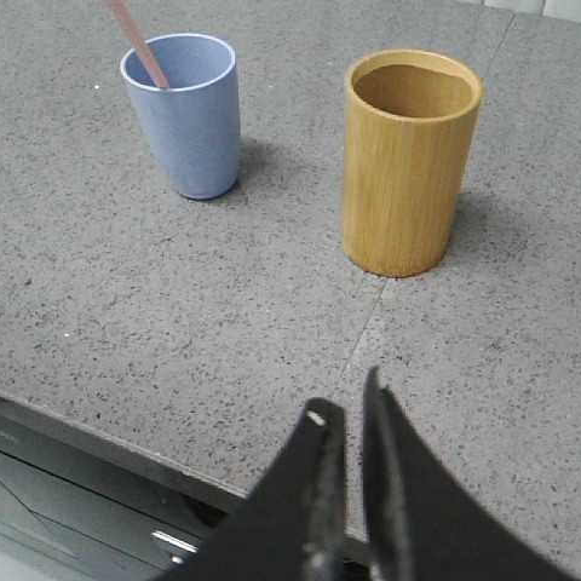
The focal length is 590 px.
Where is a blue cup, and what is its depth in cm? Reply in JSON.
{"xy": [189, 120], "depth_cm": 41.1}
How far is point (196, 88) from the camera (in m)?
0.396
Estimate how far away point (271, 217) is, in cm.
46.8
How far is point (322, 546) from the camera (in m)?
0.071
